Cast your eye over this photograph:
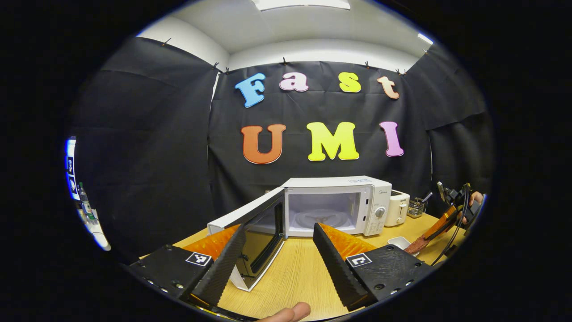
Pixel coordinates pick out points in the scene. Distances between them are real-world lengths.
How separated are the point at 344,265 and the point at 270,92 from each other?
1.12 meters

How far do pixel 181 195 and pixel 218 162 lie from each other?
0.36 metres

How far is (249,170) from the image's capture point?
0.91m

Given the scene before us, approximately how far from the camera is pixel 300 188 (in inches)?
16.99

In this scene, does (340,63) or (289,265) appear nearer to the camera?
(289,265)

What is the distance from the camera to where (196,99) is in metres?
0.78

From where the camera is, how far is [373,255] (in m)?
0.06

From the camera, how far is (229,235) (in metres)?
0.12

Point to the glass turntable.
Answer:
[321, 218]

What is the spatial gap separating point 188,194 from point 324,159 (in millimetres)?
896

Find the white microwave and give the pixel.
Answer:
[339,201]

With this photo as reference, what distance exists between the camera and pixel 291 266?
0.30m

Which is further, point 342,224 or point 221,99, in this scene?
point 221,99

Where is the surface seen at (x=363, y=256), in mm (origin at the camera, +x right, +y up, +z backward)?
(53, -71, -65)

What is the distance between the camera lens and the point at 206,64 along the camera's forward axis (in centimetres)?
79.6

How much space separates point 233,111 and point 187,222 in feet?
3.08

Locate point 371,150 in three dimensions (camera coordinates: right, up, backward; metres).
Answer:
(0.583, 0.096, -0.824)

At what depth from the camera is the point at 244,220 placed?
0.686ft

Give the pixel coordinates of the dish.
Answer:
(400,242)

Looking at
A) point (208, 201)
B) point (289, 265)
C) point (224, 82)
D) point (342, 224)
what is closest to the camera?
point (289, 265)
